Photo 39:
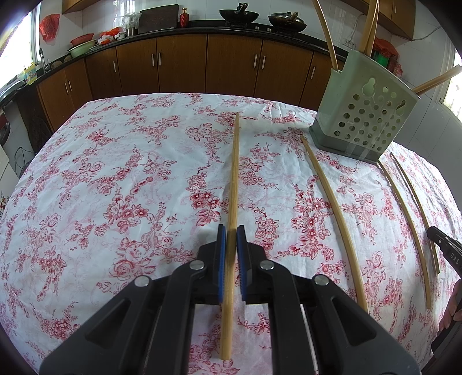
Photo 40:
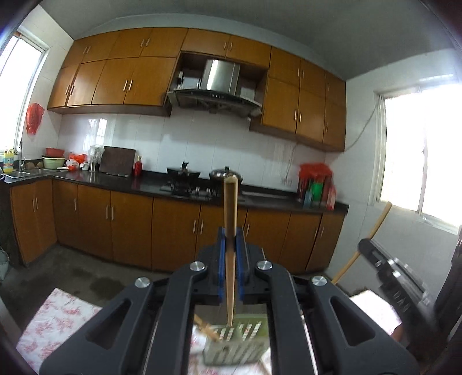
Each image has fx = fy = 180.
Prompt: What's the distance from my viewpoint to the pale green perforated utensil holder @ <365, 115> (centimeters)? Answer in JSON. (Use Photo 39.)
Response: {"result_cm": 16.3}

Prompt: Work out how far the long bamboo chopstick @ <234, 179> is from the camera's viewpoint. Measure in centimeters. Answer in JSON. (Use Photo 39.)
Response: {"result_cm": 16.4}

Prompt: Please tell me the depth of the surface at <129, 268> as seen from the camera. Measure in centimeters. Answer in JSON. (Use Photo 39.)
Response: {"result_cm": 10.5}

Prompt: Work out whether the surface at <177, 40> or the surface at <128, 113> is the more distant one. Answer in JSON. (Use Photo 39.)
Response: {"result": "surface at <177, 40>"}

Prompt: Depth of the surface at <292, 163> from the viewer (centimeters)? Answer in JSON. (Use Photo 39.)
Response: {"result_cm": 19.2}

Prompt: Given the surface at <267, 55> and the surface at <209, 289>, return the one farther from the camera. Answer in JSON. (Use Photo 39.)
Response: {"result": "surface at <267, 55>"}

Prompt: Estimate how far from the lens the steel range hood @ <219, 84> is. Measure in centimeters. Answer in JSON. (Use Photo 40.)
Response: {"result_cm": 149.5}

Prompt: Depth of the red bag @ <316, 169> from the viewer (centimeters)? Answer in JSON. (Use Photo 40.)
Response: {"result_cm": 198.2}

